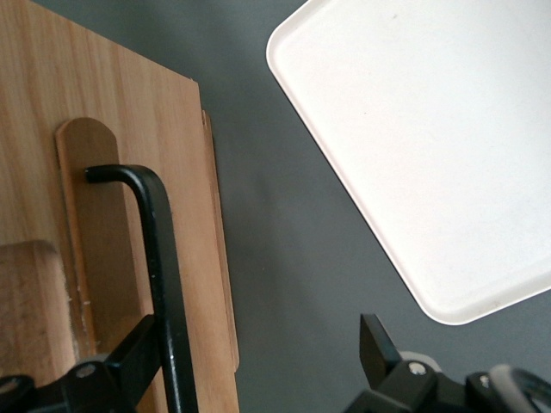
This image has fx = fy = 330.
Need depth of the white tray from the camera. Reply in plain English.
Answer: Somewhere near 34.0 centimeters.
